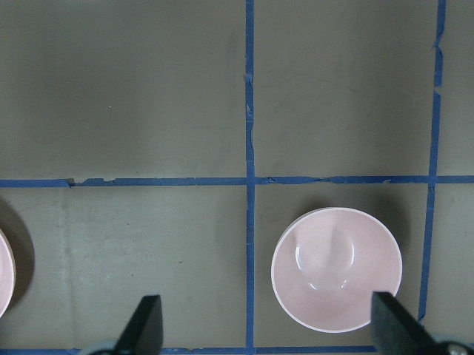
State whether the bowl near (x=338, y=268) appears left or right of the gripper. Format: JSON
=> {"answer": "right"}
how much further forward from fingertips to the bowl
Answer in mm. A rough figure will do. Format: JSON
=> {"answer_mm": 289}
